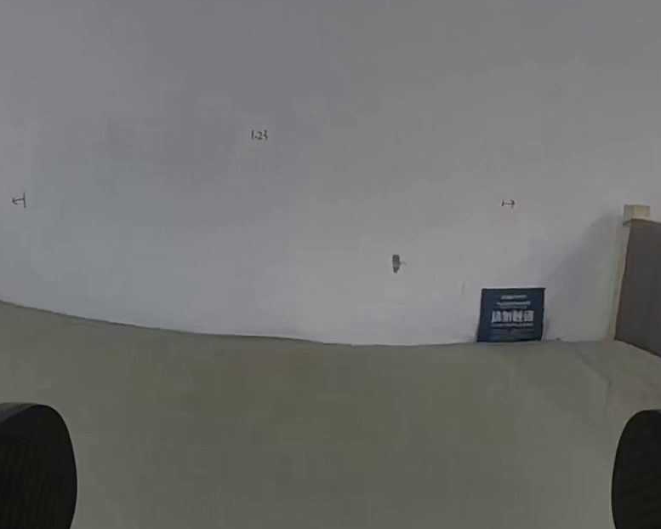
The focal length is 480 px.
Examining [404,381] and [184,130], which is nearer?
[404,381]

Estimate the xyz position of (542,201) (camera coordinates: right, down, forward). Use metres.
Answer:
(0.534, -0.145, 1.137)

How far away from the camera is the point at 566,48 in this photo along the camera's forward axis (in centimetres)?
105.3

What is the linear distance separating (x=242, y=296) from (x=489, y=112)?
746 mm

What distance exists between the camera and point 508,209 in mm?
1138

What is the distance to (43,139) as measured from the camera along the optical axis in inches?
42.14

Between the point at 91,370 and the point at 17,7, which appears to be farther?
the point at 17,7

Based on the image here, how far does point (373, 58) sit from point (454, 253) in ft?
1.670

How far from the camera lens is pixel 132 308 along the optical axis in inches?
45.67

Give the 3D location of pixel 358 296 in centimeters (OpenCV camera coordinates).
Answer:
(6.7, 7.7, 116.8)

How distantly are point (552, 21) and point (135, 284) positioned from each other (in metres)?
1.249

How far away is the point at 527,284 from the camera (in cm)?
117.9

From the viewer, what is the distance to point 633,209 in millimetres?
1088

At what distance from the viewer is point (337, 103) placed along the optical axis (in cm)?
107.1

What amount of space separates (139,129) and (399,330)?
0.798 metres

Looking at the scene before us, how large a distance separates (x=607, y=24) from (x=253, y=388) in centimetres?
123.6

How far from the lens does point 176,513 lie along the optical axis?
0.516 m

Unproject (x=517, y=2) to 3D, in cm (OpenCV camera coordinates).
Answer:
(47.3, -64.0, 102.4)

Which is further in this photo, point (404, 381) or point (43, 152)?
point (43, 152)

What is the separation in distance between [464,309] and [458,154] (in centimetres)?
38.6

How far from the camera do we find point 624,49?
3.461ft
